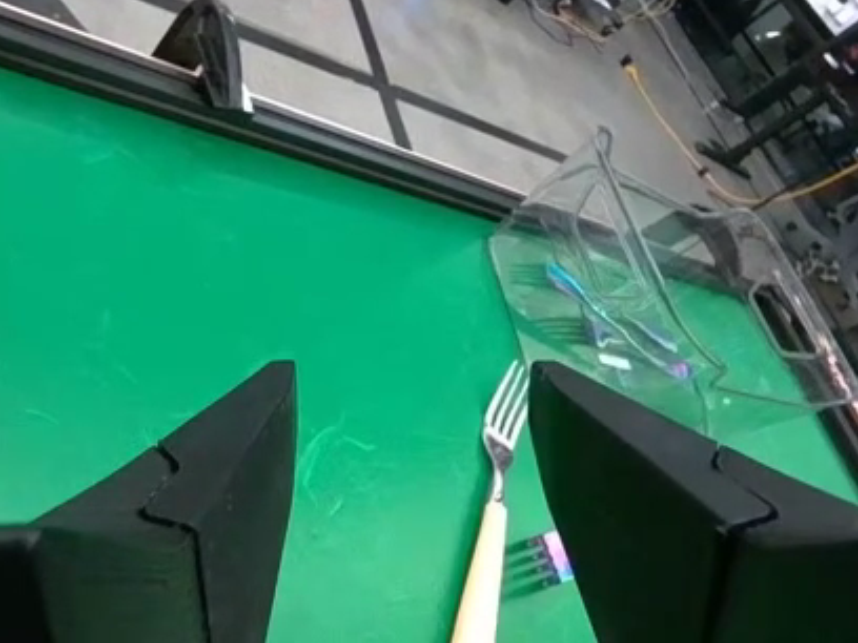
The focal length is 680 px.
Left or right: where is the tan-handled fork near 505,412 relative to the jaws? Right.
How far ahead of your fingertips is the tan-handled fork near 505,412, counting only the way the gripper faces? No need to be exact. 24 centimeters.
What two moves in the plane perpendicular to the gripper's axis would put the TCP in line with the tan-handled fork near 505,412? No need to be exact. Right: 8 centimeters, down: 15 centimeters.
